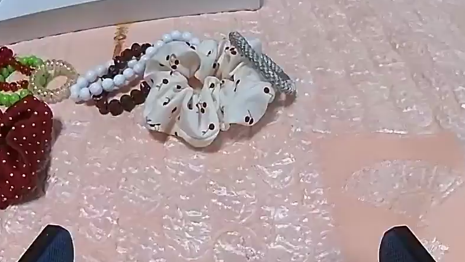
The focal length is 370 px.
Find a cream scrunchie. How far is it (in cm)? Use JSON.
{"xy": [205, 88], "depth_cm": 21.8}
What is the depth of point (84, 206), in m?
0.202
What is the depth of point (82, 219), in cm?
19.7
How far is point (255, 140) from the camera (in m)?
0.227
